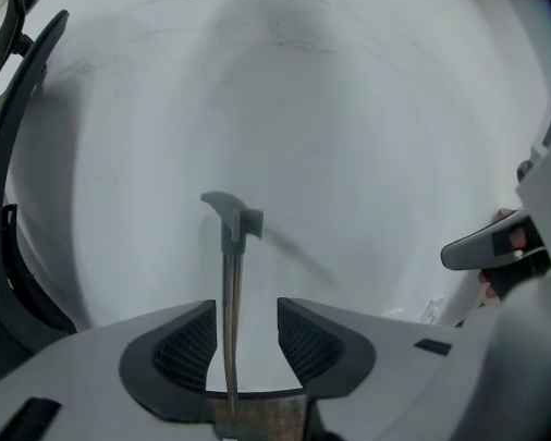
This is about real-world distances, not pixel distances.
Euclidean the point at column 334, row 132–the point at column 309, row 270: 21.6 centimetres
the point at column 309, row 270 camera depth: 26.6 centimetres
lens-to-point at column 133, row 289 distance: 21.6 centimetres
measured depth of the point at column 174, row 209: 20.3 centimetres
